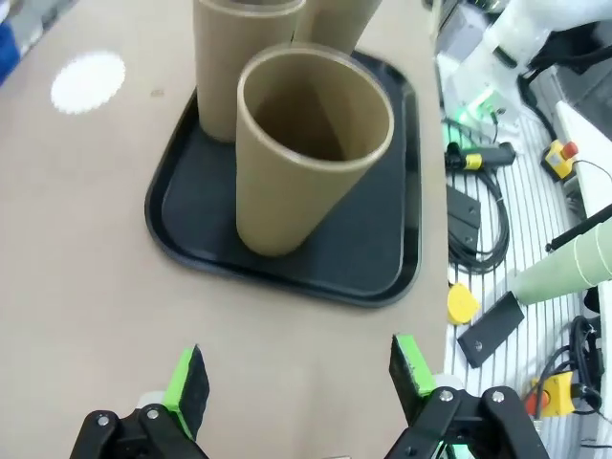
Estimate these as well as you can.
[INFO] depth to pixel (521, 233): 24 in
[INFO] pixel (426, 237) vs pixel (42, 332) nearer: Pixel (42, 332)
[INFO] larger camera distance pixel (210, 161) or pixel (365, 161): Pixel (210, 161)
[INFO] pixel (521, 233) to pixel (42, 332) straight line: 30 in
